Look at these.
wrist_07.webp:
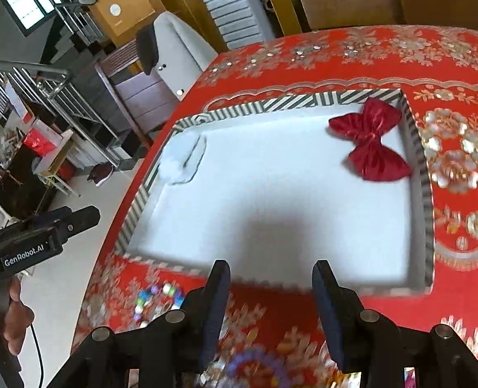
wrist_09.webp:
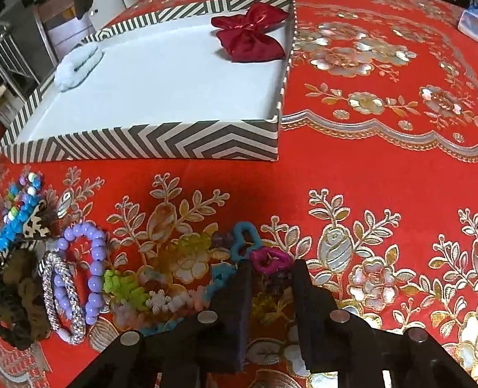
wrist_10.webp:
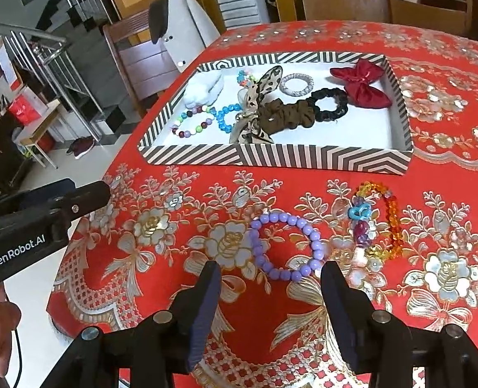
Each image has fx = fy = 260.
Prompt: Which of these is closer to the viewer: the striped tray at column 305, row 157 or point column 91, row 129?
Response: striped tray at column 305, row 157

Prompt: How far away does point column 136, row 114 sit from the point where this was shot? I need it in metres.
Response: 2.128

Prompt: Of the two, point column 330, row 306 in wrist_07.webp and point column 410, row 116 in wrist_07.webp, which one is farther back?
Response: point column 410, row 116 in wrist_07.webp

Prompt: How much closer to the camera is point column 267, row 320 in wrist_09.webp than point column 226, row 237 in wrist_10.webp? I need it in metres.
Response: 0.130

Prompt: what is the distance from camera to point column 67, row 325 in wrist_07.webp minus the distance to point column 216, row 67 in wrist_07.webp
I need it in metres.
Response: 0.837

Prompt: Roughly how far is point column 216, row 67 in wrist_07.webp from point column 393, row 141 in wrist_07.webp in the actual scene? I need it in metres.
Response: 0.465

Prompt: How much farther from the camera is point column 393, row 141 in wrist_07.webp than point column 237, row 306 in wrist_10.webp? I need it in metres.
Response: 0.037

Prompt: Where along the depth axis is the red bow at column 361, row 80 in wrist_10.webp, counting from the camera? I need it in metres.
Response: 0.306

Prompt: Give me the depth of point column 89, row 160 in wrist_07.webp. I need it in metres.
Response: 2.406

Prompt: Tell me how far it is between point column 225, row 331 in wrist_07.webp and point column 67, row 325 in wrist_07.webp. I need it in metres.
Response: 1.943

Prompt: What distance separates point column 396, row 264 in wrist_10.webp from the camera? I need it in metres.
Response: 0.181

